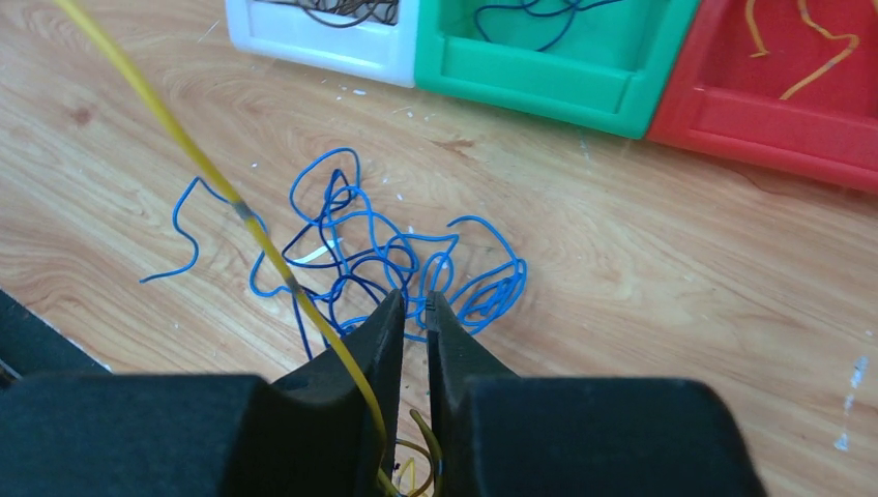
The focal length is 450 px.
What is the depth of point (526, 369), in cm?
21.2
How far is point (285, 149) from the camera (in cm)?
27.3
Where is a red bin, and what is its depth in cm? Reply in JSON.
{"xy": [806, 135], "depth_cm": 19.0}
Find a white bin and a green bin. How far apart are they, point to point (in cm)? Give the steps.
White bin: pixel (367, 51), depth ≈ 24.0 cm
Green bin: pixel (586, 83), depth ≈ 21.1 cm
Gap in the image plane ≈ 11.2 cm
Depth gap = 24.0 − 21.1 = 2.9 cm
Distance = √(gap in the image plane² + depth gap²) = √(11.2² + 2.9²) = 11.6 cm
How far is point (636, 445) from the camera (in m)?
0.031
